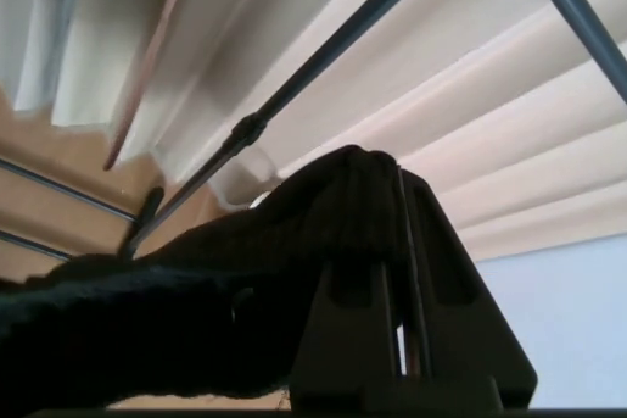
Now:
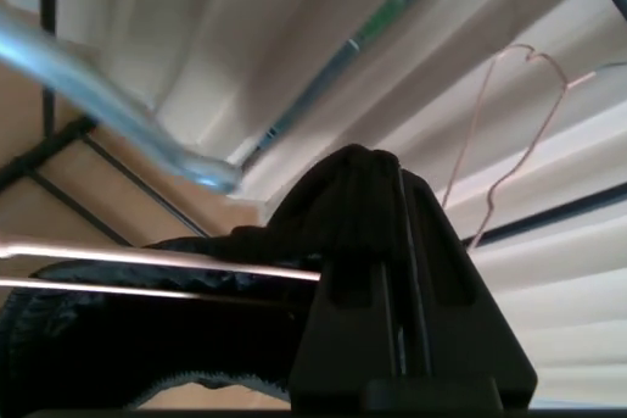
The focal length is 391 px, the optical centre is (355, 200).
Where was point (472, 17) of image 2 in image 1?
out of view
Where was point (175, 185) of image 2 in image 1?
out of view
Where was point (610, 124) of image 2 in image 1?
out of view
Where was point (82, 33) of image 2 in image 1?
out of view
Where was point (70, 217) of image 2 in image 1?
out of view
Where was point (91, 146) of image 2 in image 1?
out of view
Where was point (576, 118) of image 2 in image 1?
out of view
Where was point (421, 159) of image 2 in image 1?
[248, 22]
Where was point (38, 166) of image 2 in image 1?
out of view
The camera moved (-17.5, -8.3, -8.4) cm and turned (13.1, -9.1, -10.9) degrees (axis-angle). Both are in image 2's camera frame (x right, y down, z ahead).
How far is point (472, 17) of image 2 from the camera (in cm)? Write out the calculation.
Same point in image 1: out of view, so can't triangulate
Depth ≈ 61.9 cm
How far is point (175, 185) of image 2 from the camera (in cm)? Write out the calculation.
Same point in image 1: out of view, so can't triangulate
Depth ≈ 124.4 cm
